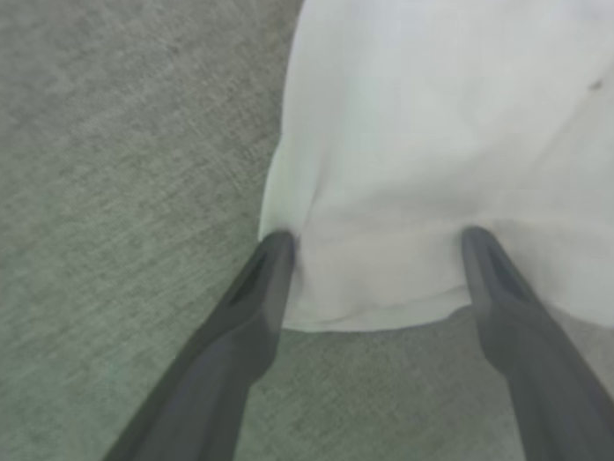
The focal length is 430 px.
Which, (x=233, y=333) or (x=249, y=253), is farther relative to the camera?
(x=249, y=253)

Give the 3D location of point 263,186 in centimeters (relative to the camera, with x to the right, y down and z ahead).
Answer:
(-0.9, -1.0, 9.6)

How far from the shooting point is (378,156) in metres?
0.093

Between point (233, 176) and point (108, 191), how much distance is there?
0.025 metres

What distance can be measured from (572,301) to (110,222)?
111mm

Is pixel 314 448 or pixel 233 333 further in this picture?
pixel 314 448

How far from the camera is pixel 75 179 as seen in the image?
97 mm

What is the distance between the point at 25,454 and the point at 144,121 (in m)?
0.078

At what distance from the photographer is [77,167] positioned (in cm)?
9.7

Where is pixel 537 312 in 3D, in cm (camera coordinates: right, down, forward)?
(4.1, 1.5, 7.2)

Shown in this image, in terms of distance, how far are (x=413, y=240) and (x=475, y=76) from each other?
41 mm

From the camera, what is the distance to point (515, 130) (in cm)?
9.3

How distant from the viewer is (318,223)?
0.099 meters

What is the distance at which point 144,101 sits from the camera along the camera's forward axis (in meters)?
0.094

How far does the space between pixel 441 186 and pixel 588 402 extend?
5.4 cm

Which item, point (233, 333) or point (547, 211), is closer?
point (233, 333)

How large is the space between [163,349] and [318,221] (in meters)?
0.043

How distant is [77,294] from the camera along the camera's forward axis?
101 mm

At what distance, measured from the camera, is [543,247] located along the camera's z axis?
100 mm

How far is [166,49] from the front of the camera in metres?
0.093

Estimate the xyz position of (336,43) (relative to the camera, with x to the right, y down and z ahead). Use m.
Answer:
(0.006, -0.041, 0.092)
